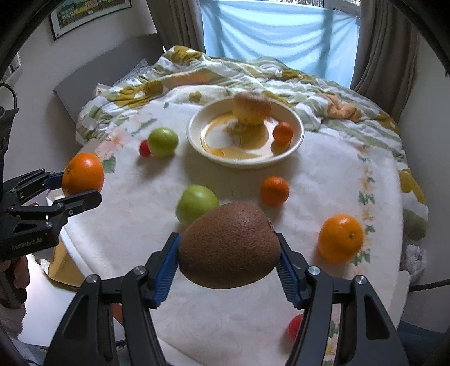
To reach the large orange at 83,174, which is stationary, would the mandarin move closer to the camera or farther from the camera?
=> closer
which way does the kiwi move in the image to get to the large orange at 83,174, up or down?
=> up
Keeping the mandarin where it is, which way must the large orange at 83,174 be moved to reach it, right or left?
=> right
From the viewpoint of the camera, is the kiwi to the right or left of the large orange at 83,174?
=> right
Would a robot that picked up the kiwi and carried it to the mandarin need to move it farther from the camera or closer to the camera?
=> farther
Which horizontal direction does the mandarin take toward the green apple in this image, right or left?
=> left
